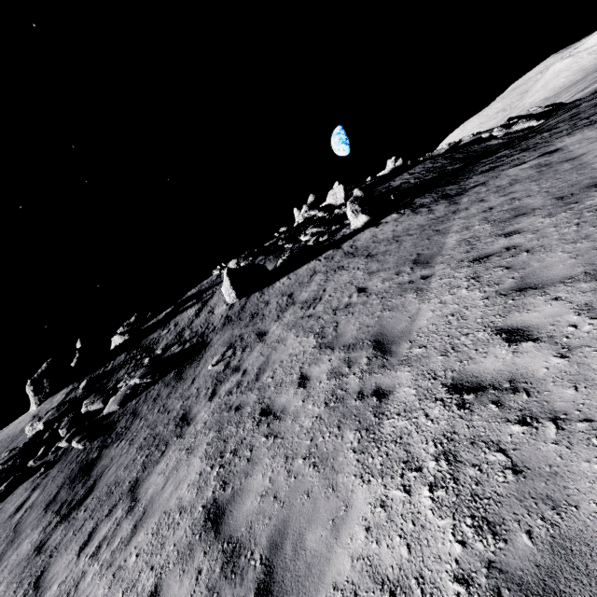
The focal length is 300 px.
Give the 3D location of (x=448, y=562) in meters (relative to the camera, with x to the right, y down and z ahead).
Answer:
(1.13, 2.00, 2.26)

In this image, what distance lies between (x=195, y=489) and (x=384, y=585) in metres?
4.15

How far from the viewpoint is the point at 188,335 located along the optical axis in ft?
55.4

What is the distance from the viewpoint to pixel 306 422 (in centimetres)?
525

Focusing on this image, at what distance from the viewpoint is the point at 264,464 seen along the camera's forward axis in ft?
16.1

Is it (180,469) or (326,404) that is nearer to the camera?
(326,404)

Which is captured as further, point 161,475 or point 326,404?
point 161,475

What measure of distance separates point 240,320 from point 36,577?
10.4 m

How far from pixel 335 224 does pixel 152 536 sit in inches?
875

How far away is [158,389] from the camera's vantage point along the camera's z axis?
12.7 metres

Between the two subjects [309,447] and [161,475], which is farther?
[161,475]

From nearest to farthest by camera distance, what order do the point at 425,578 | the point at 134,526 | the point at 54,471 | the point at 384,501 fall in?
the point at 425,578
the point at 384,501
the point at 134,526
the point at 54,471

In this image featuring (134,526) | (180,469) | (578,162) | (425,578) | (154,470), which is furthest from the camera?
(578,162)

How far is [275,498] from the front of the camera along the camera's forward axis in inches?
162

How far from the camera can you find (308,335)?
886 cm

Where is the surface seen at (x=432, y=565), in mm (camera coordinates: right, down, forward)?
(1038, 2072, 2314)

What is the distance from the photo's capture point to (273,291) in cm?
1641

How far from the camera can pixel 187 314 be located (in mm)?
20453

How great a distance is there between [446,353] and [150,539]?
18.8ft

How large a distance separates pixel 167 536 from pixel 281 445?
2.25 metres

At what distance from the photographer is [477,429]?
306 cm

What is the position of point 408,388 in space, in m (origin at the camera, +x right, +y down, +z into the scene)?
(1.61, 1.32, 4.39)

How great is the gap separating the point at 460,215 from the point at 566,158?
3384 mm
